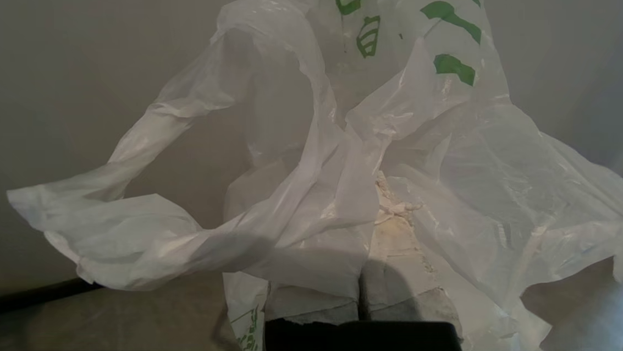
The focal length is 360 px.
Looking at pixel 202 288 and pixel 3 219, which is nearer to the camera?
pixel 3 219

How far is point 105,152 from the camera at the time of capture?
632 mm

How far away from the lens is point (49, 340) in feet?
2.550

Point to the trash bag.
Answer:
(309, 183)

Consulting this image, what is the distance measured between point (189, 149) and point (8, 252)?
0.431m

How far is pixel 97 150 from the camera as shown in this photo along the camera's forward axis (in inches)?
24.75

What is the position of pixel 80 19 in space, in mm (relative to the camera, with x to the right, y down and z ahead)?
(-325, -219, 494)

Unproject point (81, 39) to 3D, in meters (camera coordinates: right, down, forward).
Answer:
(-0.334, -0.196, 0.510)

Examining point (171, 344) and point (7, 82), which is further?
point (171, 344)

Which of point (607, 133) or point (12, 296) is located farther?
point (607, 133)

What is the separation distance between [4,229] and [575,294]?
1.212 m

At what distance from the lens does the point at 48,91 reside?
0.542 meters

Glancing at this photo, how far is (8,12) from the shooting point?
465mm

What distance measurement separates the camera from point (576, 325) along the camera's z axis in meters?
0.754

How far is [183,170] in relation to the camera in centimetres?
73.5

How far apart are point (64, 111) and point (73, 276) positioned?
0.452 metres

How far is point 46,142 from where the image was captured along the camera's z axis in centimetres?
59.2

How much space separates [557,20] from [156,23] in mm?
799
